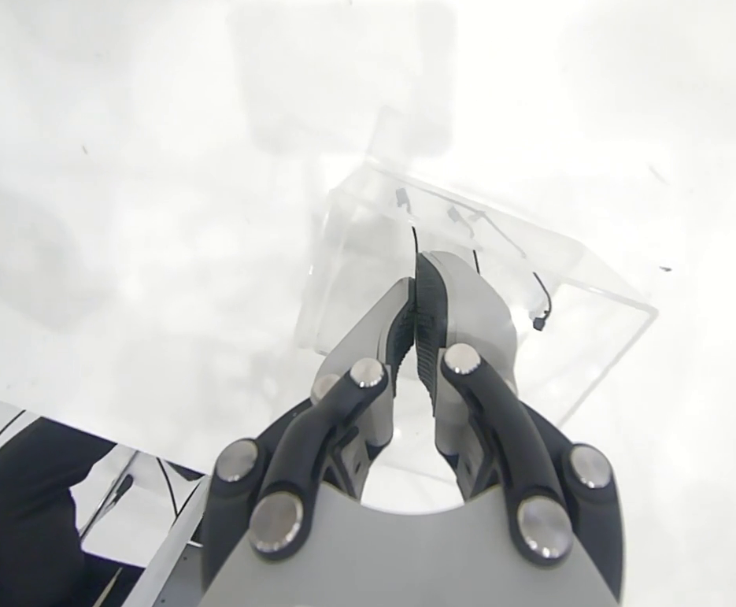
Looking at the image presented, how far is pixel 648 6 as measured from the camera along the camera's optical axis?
0.270ft

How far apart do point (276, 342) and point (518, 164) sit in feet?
0.418

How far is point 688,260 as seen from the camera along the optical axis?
0.117 metres

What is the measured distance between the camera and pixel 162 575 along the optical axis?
1.584 feet

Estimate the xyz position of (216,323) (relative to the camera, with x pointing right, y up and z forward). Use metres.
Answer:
(-0.067, -0.008, 0.170)

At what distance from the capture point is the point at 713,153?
0.097 metres

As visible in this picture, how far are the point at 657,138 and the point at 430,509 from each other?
22.6 cm

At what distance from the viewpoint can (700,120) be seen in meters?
0.094

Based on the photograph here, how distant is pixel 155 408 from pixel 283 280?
0.372 feet

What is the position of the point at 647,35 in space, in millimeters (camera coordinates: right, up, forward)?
(81, 78, 86)

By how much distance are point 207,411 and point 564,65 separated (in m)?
0.220

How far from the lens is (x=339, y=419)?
0.255 ft

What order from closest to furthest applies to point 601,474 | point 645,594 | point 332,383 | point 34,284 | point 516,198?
point 601,474 < point 332,383 < point 516,198 < point 34,284 < point 645,594

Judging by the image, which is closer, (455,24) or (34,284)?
(455,24)

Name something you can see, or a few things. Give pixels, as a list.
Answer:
- thin black zip tie (416, 245)
- clear plastic box (589, 357)

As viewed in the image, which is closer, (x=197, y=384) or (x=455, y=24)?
(x=455, y=24)

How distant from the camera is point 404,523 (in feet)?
0.213

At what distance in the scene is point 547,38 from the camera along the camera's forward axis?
3.58 inches
